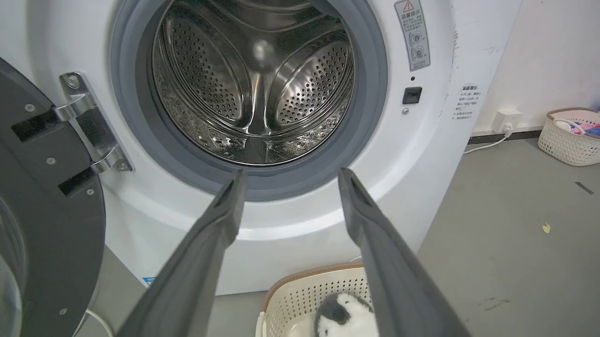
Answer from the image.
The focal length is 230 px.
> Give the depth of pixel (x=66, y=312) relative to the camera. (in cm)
27.5
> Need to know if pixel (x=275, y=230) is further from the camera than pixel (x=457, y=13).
Yep.
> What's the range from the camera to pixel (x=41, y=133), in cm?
22.5
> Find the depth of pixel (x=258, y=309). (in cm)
54.0
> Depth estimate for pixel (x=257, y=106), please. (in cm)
68.6
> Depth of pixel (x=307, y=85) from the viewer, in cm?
67.1
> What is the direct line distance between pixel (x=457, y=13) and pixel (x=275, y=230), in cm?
40.4
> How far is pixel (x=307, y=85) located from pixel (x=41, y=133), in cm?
57.2
